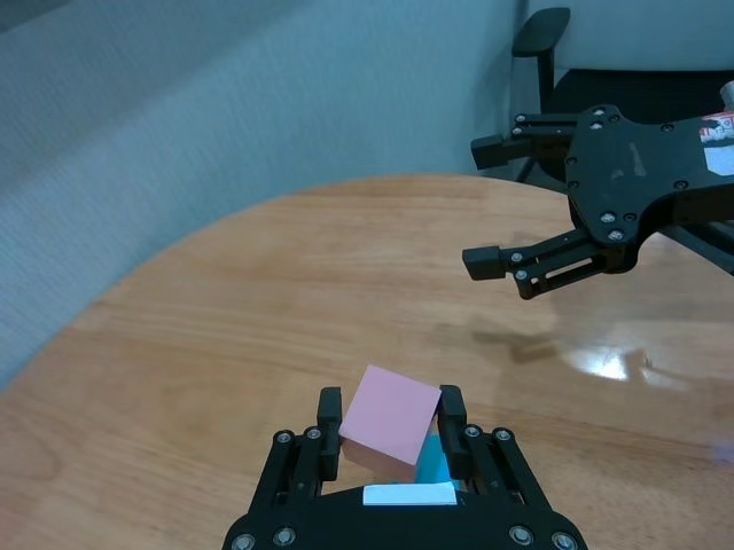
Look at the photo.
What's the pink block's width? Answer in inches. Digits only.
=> 1.1
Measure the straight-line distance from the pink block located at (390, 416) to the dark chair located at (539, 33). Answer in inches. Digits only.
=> 41.9
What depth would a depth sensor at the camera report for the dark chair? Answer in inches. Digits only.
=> 38.2
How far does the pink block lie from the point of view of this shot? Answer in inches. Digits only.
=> 6.4
